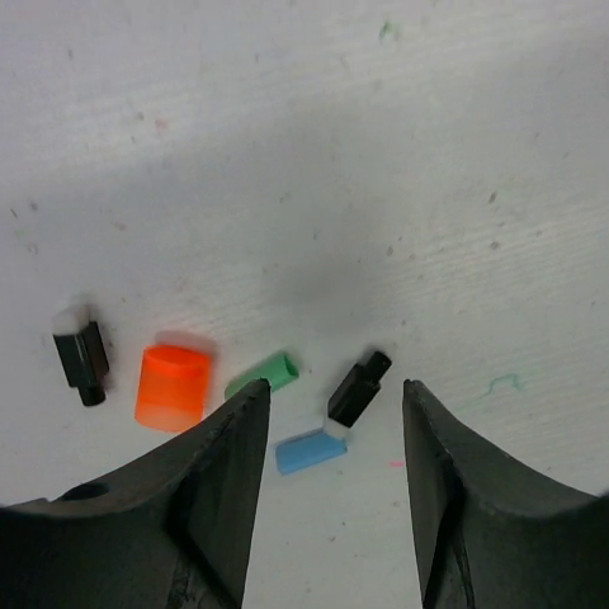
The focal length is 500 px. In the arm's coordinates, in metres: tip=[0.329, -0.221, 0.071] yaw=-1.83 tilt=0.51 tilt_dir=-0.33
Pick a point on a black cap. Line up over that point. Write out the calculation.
Black cap: at (360, 387)
Spot straight below the gripper: (342, 322)
Gap right in the picture ≈ 0.007 m
Gap up in the picture ≈ -0.024 m
Picture right, in the arm's axes = (cos(yaw), sin(yaw)) = (cos(-1.83), sin(-1.83)) = (-0.256, -0.967)
Picture up, in the arm's axes = (-sin(yaw), cos(yaw)) = (0.967, -0.256)
Move = gap right × picture right + gap up × picture up = 0.007 × (-0.256, -0.967) + (-0.024) × (0.967, -0.256) = (-0.025, -0.001) m
Target = tip + move = (0.329, -0.221) + (-0.025, -0.001) = (0.304, -0.222) m
Length of the move = √((-0.025)² + (-0.001)²) = 0.025 m
Lined up to begin with (within 0.02 m)? 0.025 ≥ 0.02, so no
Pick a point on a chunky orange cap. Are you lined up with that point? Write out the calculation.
Chunky orange cap: at (173, 387)
Spot straight below the gripper: (342, 322)
Gap right in the picture ≈ -0.067 m
Gap up in the picture ≈ -0.022 m
Picture right, in the arm's axes = (cos(yaw), sin(yaw)) = (cos(-1.83), sin(-1.83)) = (-0.256, -0.967)
Picture up, in the arm's axes = (-sin(yaw), cos(yaw)) = (0.967, -0.256)
Move = gap right × picture right + gap up × picture up = -0.067 × (-0.256, -0.967) + (-0.022) × (0.967, -0.256) = (-0.004, 0.070) m
Target = tip + move = (0.329, -0.221) + (-0.004, 0.070) = (0.325, -0.151) m
Length of the move = √((-0.004)² + 0.070²) = 0.070 m
Lined up (within 0.02 m)? 0.070 ≥ 0.02, so no
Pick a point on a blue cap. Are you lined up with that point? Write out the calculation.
Blue cap: at (310, 451)
Spot straight below the gripper: (342, 322)
Gap right in the picture ≈ -0.014 m
Gap up in the picture ≈ -0.057 m
Picture right, in the arm's axes = (cos(yaw), sin(yaw)) = (cos(-1.83), sin(-1.83)) = (-0.256, -0.967)
Picture up, in the arm's axes = (-sin(yaw), cos(yaw)) = (0.967, -0.256)
Move = gap right × picture right + gap up × picture up = -0.014 × (-0.256, -0.967) + (-0.057) × (0.967, -0.256) = (-0.052, 0.028) m
Target = tip + move = (0.329, -0.221) + (-0.052, 0.028) = (0.277, -0.193) m
Length of the move = √((-0.052)² + 0.028²) = 0.059 m
Lined up (within 0.02 m)? 0.059 ≥ 0.02, so no
